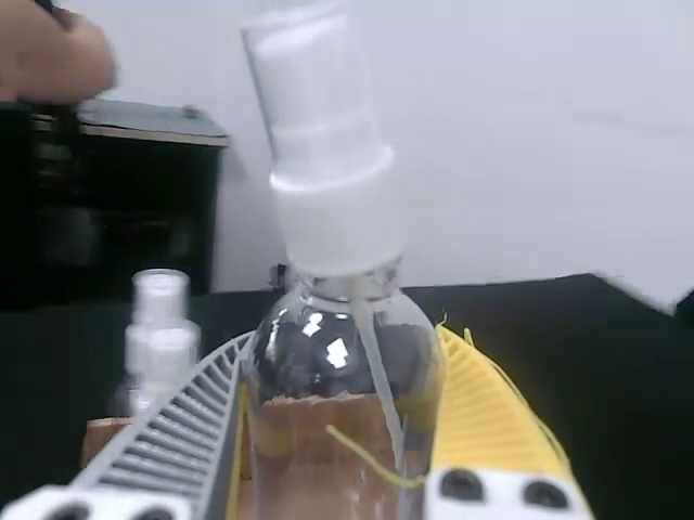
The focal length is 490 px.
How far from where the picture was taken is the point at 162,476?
3.09 inches

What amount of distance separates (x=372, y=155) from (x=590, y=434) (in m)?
0.390

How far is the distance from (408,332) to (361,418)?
19 millimetres

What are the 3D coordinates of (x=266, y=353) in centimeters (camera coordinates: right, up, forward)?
(-1.4, -2.0, 10.0)

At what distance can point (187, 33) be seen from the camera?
5.835 ft

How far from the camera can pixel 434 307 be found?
0.553 metres

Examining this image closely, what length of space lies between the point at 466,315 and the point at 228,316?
26.3 centimetres

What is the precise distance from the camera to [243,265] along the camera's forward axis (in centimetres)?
210.7

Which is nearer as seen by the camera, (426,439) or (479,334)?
(426,439)

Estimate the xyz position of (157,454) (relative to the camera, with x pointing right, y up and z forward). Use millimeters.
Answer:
(-29, -33, 81)

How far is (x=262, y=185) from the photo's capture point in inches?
77.73

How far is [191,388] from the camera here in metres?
0.099

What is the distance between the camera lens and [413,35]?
1159 mm

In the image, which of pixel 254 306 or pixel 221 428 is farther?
pixel 254 306

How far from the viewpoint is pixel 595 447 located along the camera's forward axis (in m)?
0.367

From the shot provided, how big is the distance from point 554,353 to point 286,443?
1.534ft

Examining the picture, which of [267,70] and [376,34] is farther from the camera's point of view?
[376,34]
